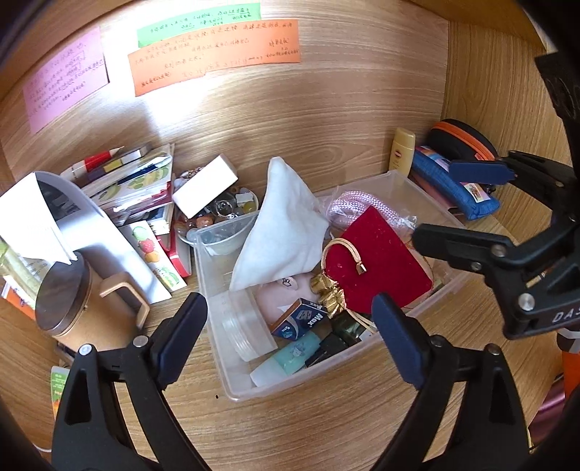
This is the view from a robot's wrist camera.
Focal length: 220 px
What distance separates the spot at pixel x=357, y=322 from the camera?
The camera is 16.4 centimetres from the spot at pixel x=357, y=322.
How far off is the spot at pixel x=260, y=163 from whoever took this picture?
It's about 30.5 centimetres away.
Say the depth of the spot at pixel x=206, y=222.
Estimated at 23.1 centimetres.
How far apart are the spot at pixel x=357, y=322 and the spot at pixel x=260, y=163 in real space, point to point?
About 24.3 centimetres, straight-line.
